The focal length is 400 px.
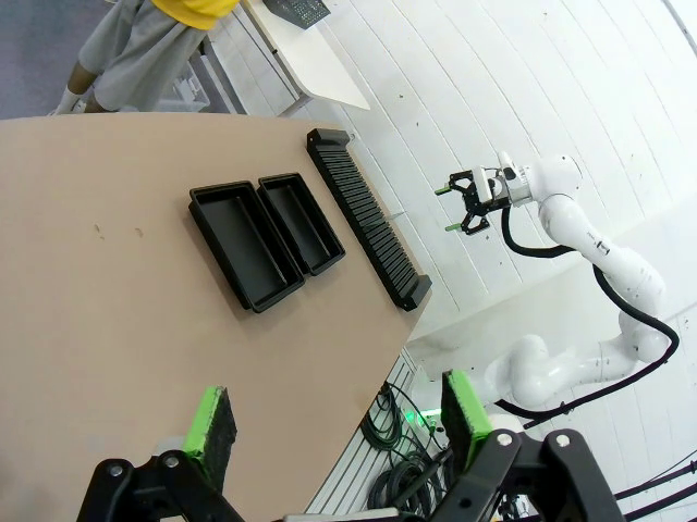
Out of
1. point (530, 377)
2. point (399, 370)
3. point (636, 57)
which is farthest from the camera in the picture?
point (636, 57)

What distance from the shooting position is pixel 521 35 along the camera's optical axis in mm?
1624

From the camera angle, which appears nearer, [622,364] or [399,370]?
[622,364]

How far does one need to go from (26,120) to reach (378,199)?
0.920 meters

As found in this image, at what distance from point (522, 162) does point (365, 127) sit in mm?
866

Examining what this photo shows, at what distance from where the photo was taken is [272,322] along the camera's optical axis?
0.561 m

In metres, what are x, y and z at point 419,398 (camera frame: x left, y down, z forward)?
(-0.200, 0.364, 1.030)

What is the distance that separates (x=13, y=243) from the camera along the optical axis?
0.945 ft

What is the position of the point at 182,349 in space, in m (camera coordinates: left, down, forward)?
(0.188, 0.095, 0.417)

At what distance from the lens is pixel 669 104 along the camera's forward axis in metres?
1.384

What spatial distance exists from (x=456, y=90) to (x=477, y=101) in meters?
0.122

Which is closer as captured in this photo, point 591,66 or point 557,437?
point 557,437

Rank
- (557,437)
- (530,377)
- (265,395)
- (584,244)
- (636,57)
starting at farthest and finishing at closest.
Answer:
1. (636,57)
2. (530,377)
3. (584,244)
4. (265,395)
5. (557,437)

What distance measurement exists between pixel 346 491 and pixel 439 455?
40.9 cm

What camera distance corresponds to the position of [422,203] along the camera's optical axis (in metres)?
2.073

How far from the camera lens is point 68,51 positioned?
1.401 metres

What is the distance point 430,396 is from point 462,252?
1176mm

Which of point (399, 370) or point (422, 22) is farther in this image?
point (422, 22)

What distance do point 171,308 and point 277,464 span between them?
0.764 ft

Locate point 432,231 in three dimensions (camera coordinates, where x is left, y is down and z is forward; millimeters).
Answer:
(-463, -191, 2086)

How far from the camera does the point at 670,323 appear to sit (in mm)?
1606

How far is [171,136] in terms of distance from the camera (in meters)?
0.545

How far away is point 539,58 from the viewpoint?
162.5 cm
